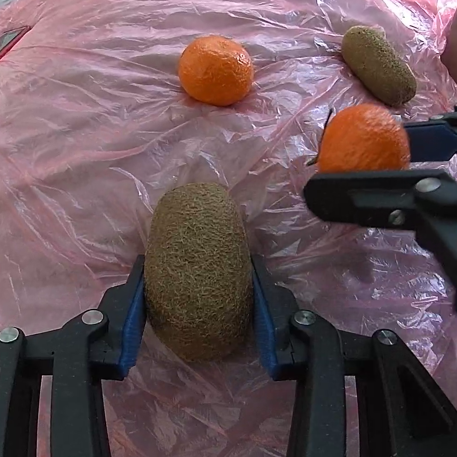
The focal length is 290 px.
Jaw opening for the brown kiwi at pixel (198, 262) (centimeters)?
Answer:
About 3.7 centimeters.
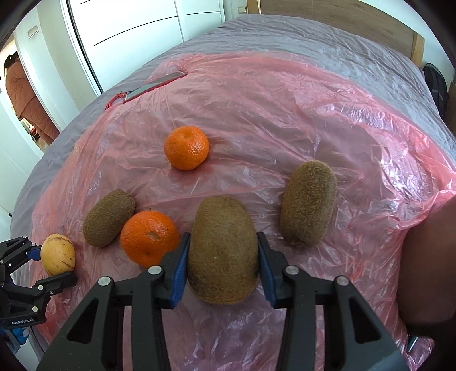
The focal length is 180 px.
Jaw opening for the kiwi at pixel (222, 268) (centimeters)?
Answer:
About 3.9 centimeters.
